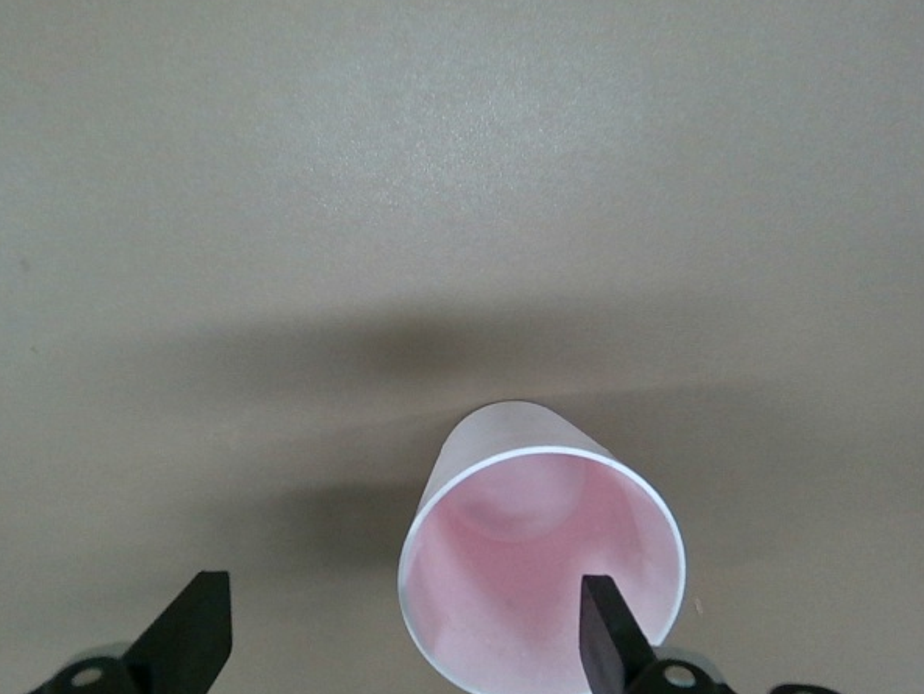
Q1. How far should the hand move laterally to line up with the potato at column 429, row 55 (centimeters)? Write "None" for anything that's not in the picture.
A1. None

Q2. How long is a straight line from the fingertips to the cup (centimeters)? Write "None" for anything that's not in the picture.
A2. About 6.6 centimeters.

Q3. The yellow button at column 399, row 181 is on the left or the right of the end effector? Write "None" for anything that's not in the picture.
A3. None

